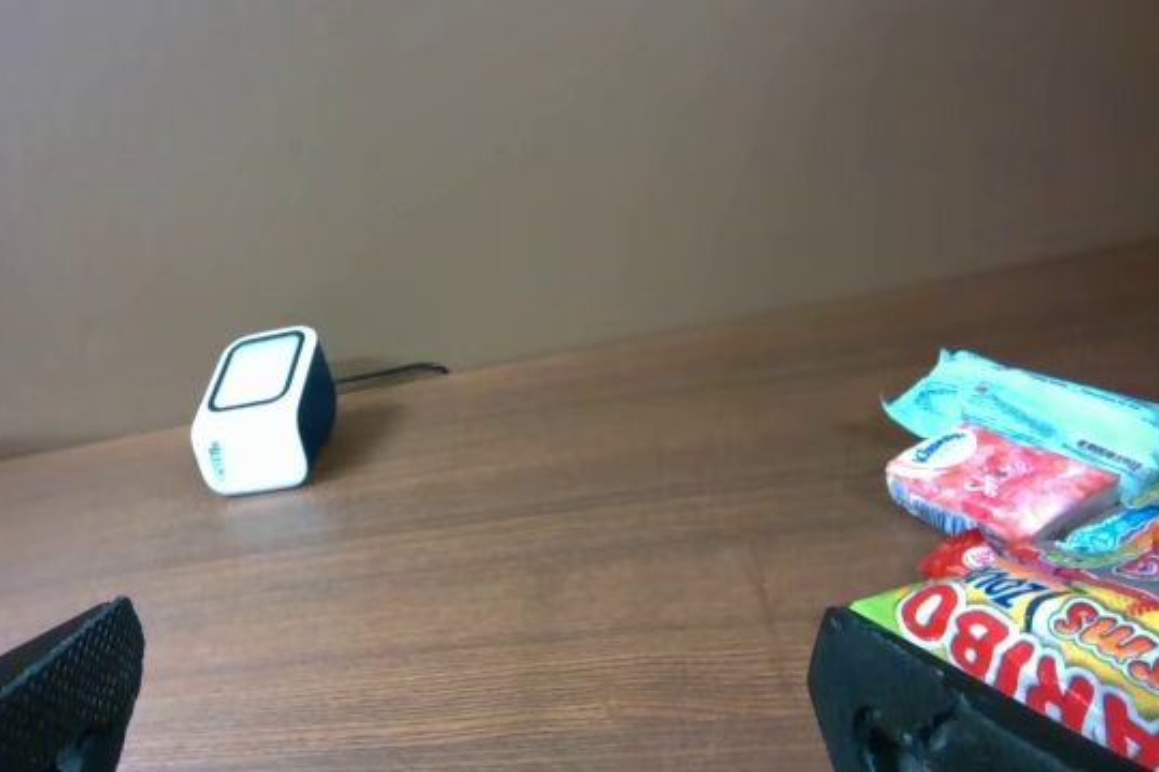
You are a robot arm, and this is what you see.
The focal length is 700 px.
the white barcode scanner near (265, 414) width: 0.111 meters
